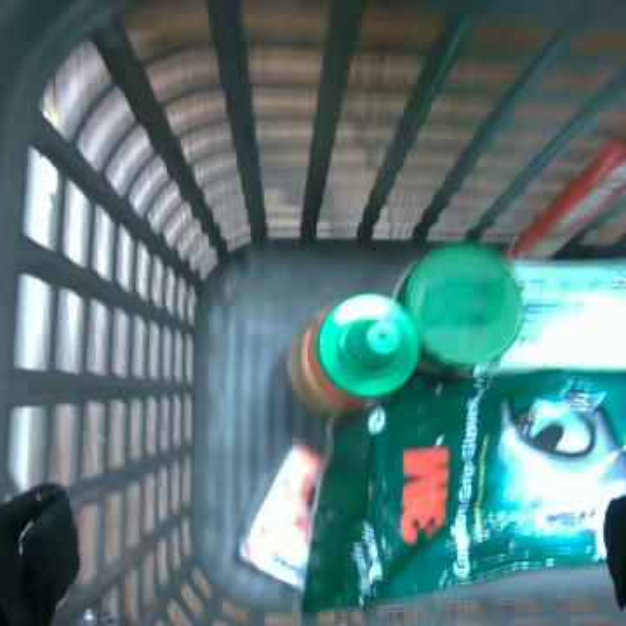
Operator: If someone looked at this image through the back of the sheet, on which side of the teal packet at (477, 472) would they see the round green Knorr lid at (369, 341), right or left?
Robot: right
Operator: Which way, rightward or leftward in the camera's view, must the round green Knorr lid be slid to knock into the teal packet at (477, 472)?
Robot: rightward
